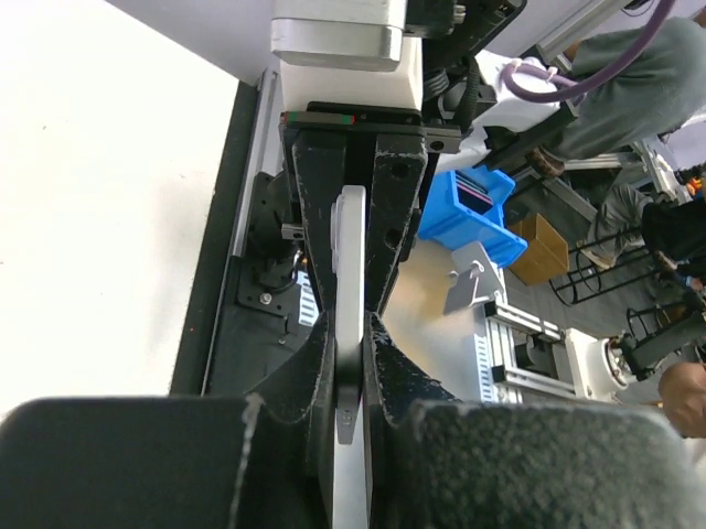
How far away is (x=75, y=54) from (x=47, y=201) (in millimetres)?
195

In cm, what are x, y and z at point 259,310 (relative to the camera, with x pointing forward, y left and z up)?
(51.7, 11.4, -4.6)

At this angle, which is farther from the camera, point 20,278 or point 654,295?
point 654,295

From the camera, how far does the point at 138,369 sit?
0.414 metres

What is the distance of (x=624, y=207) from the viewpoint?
2872 mm

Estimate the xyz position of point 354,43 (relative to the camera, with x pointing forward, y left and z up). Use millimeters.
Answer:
(139, 0, 74)

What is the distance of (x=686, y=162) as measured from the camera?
3.110 m

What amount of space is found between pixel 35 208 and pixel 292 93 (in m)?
0.357

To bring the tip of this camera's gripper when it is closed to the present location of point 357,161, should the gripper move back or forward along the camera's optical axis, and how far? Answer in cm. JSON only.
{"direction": "forward", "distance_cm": 4.2}

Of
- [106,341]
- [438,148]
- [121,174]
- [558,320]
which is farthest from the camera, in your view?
[558,320]

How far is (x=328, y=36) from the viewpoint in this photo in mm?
139

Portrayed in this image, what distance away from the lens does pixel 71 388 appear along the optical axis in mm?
374

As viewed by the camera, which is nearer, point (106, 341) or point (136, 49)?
point (106, 341)

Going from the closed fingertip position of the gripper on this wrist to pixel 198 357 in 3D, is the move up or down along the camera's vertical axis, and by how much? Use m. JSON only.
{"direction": "down", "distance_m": 0.074}

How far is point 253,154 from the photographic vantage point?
60.7 centimetres

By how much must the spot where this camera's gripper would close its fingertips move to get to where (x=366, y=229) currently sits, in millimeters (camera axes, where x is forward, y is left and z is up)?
(50, -7, 36)

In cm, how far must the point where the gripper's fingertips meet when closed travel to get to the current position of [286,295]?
40.8

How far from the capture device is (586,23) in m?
0.627

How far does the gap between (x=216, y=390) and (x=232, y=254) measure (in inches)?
6.44

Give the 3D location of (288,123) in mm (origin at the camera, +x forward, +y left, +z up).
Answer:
(185, 29, 63)

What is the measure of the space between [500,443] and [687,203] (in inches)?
125.66

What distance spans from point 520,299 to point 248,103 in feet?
7.835

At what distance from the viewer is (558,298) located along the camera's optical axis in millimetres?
3047

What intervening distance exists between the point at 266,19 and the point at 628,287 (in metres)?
4.487

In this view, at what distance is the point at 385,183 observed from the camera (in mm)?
185

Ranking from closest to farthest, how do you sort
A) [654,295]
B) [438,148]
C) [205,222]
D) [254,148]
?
[438,148]
[205,222]
[254,148]
[654,295]

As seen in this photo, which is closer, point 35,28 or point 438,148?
point 438,148
